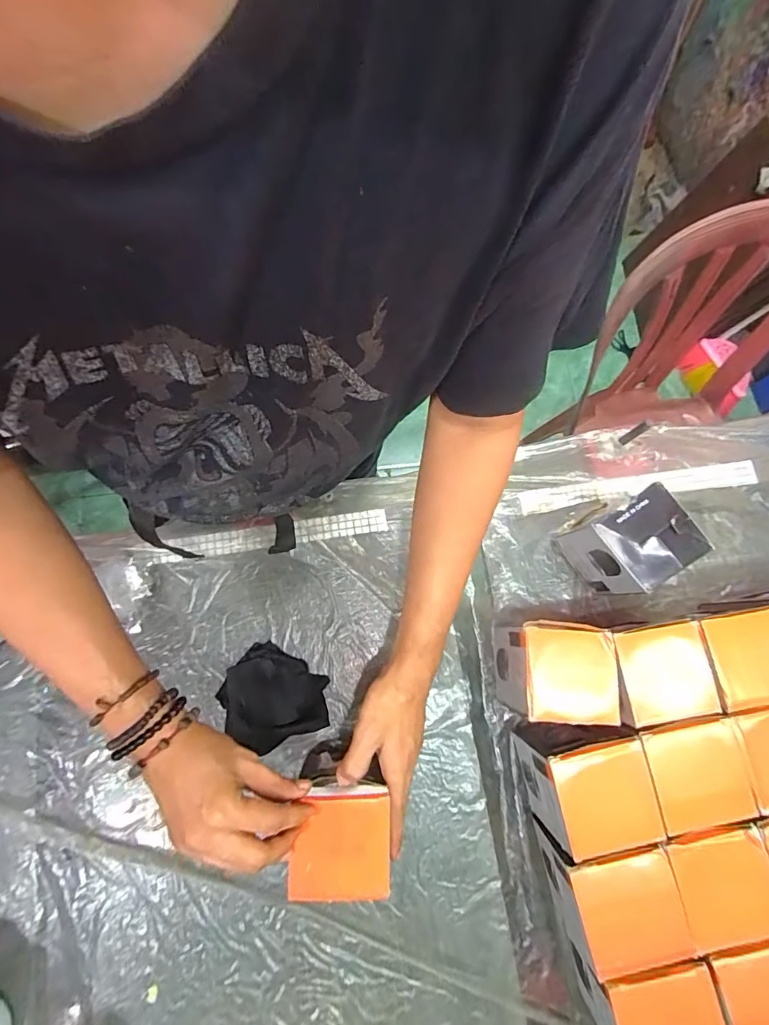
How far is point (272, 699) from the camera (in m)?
0.51
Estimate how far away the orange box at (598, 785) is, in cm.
49.3
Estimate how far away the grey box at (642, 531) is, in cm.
54.5
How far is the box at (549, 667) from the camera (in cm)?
51.5
